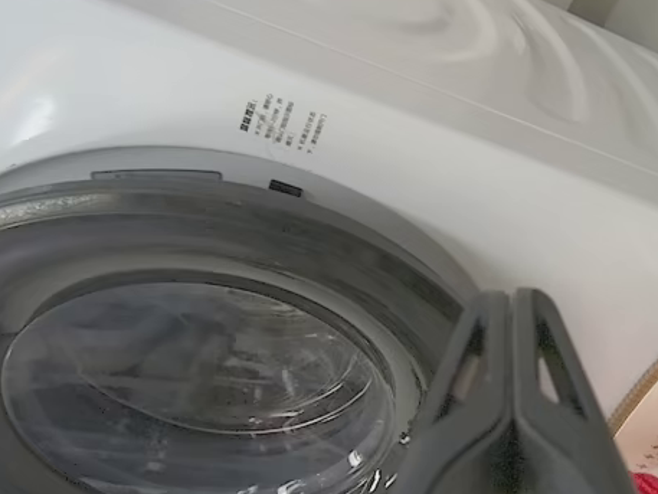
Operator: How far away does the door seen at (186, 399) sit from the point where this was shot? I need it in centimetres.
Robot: 64.0 cm
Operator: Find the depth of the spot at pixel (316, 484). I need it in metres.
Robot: 0.674 m
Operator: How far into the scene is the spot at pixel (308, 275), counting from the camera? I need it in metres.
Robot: 0.454 m
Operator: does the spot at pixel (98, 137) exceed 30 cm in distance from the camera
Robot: yes
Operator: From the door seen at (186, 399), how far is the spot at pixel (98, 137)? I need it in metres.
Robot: 0.265 m
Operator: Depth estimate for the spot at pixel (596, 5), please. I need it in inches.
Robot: 42.5 in
